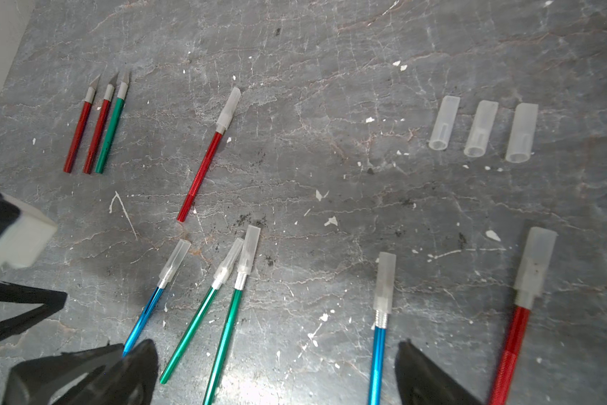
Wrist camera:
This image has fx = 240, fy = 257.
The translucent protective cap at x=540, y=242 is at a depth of 0.15 m.
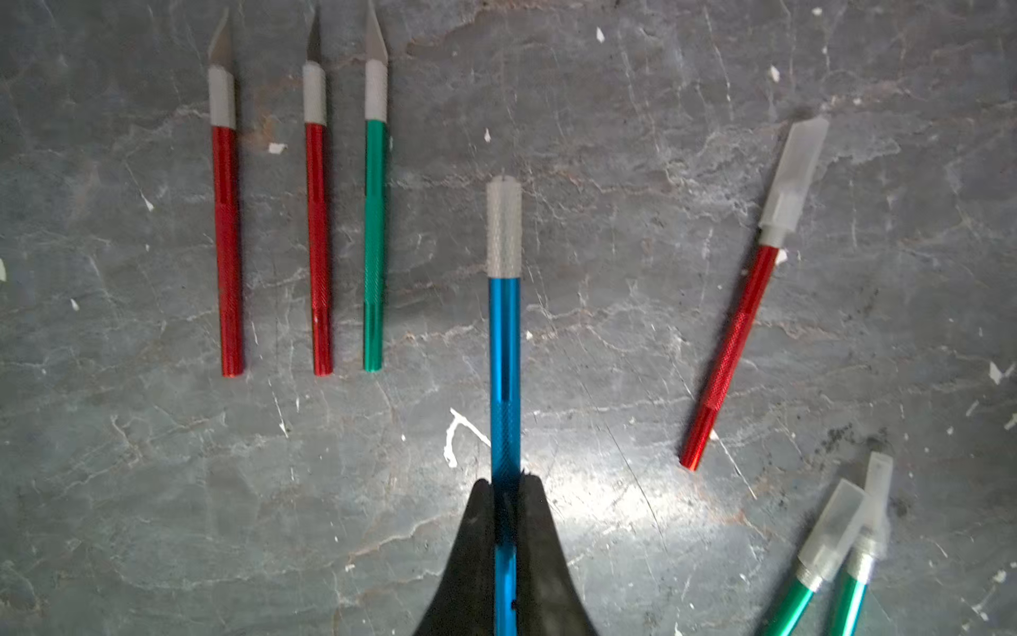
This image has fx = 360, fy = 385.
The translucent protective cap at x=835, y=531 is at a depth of 0.16 m.
